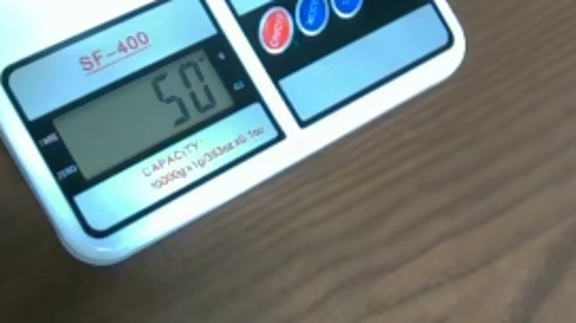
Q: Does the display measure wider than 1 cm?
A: yep
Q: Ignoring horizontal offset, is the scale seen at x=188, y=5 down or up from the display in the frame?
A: up
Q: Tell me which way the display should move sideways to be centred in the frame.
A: right
